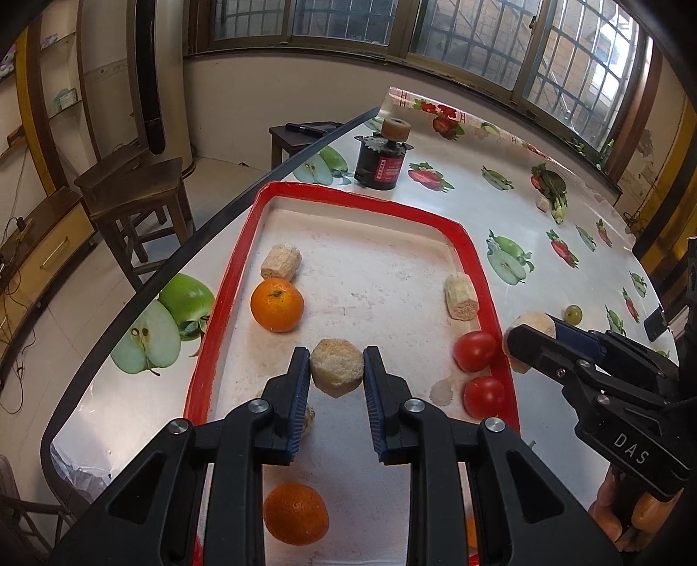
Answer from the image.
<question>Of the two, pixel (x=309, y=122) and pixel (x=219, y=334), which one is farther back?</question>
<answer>Pixel (x=309, y=122).</answer>
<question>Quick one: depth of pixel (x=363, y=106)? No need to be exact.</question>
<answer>115 cm.</answer>
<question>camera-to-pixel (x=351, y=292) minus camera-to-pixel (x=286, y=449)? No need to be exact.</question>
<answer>14 cm.</answer>
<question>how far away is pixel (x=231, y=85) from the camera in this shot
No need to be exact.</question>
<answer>123 cm.</answer>
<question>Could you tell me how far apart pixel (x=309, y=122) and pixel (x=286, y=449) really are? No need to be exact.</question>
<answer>145 cm.</answer>
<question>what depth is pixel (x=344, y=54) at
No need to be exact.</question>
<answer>96 cm.</answer>
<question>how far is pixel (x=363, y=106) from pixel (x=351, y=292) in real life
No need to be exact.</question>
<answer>133 cm.</answer>
